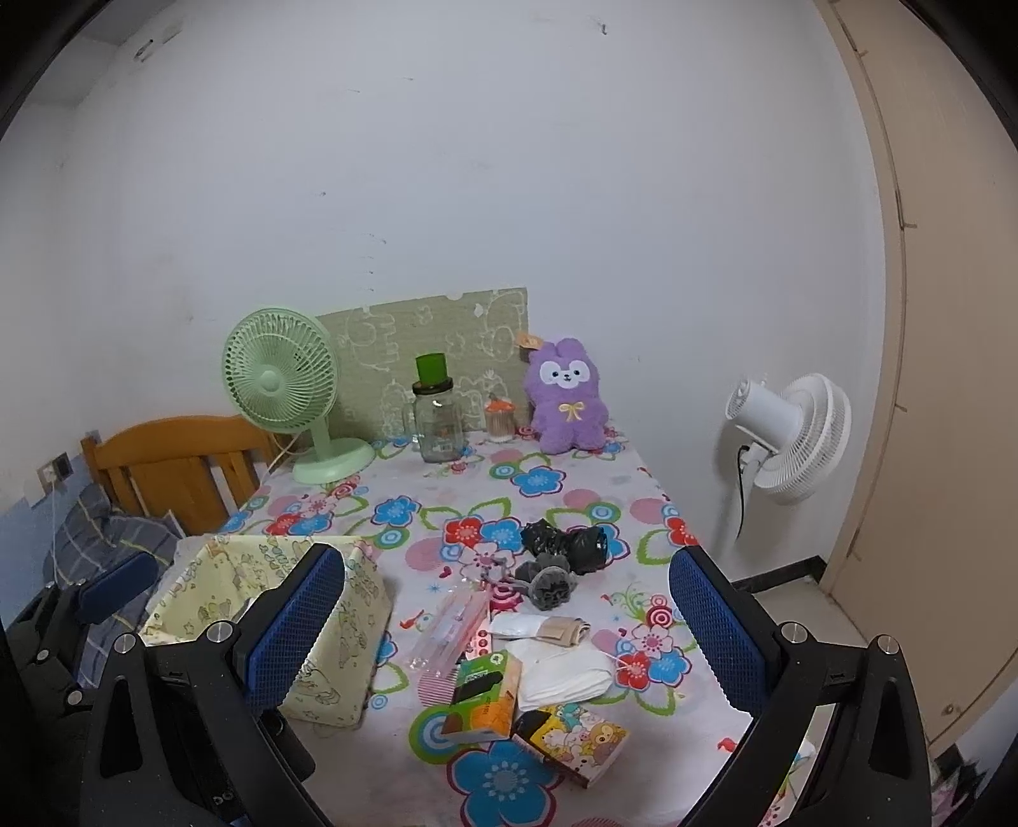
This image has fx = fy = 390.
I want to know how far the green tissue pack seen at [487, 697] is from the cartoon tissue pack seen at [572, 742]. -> 7.0 cm
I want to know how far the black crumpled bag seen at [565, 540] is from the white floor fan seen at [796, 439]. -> 56.2 cm
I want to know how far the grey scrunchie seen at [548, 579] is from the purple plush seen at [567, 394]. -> 39.4 cm
